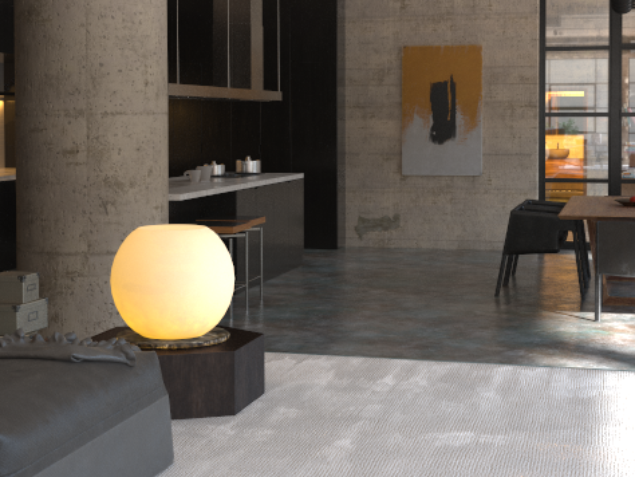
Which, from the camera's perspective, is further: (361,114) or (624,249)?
(361,114)

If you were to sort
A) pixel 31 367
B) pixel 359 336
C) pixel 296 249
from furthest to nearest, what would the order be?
pixel 296 249, pixel 359 336, pixel 31 367

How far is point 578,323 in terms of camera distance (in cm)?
883

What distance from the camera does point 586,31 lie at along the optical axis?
1344 centimetres

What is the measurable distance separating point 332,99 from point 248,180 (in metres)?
3.01

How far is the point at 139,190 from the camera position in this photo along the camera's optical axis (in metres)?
8.18

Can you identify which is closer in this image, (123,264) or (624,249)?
(123,264)

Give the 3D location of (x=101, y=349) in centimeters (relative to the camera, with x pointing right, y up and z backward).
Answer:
(-62, -32, -343)

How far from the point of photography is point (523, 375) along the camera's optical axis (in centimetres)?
493

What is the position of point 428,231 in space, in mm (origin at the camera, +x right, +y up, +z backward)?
(1287, 90, -13885)

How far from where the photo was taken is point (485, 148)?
44.7 ft

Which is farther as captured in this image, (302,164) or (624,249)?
(302,164)

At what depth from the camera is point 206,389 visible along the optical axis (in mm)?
4222

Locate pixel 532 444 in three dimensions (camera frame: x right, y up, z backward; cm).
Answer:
(69, -66, -389)

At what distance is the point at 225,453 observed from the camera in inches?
149

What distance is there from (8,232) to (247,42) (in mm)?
3075

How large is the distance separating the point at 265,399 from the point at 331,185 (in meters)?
9.29

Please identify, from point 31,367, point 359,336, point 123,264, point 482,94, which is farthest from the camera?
point 482,94

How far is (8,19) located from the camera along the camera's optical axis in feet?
38.5

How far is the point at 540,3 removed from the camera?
13.5m

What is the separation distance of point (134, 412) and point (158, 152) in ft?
16.7

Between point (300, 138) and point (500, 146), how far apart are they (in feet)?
7.53

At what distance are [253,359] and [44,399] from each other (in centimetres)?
154
